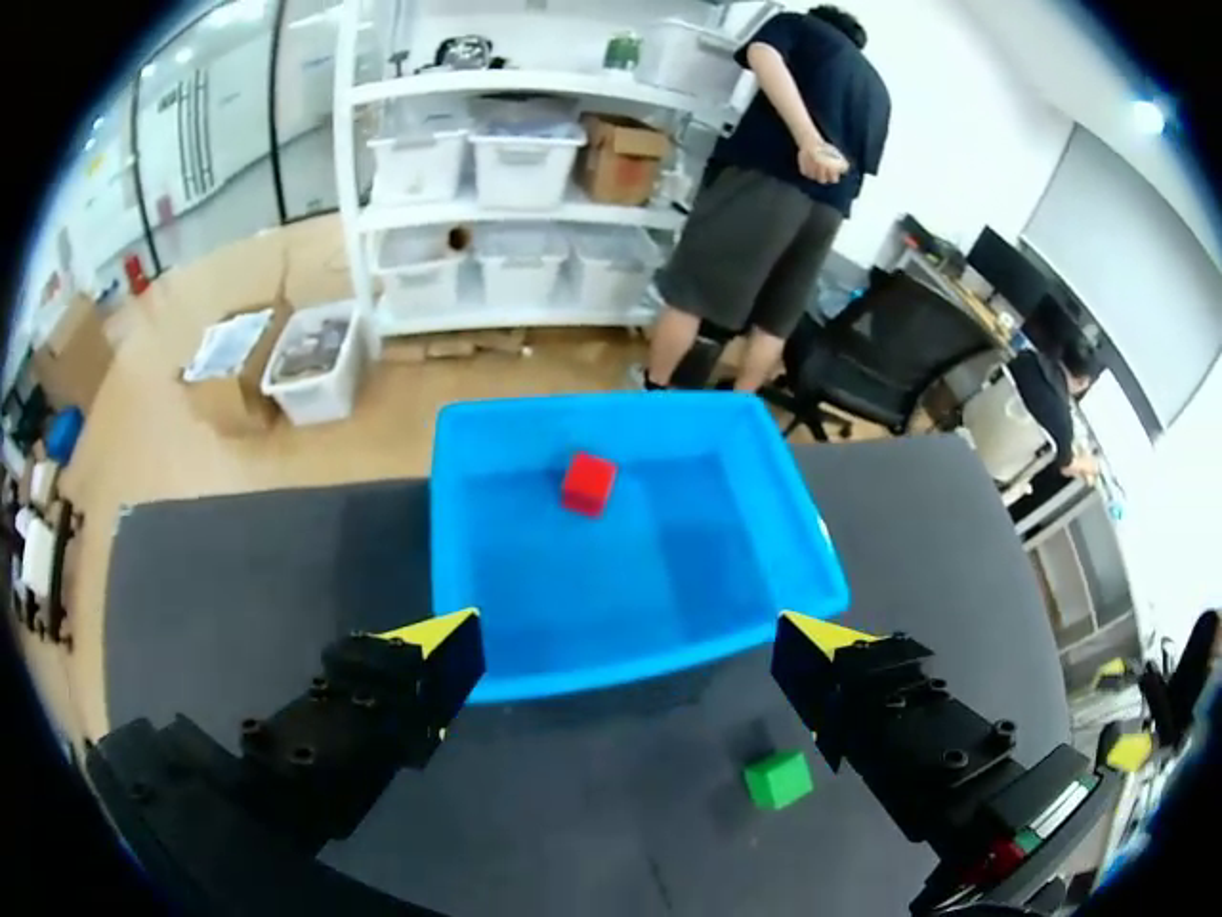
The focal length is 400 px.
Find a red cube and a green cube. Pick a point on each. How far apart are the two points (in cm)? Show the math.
Red cube: pixel (592, 476), depth ~ 26.4 cm
Green cube: pixel (778, 782), depth ~ 17.7 cm
Offset across the image ~ 21.8 cm
Depth offset = 26.4 - 17.7 = 8.7 cm
Distance = sqrt(offset across the image**2 + depth offset**2) = sqrt(21.8**2 + 8.7**2) = 23.5 cm
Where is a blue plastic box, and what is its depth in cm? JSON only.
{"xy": [711, 543], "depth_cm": 29.2}
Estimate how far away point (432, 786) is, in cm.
15.8
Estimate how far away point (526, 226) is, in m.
1.189
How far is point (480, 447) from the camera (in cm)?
25.3
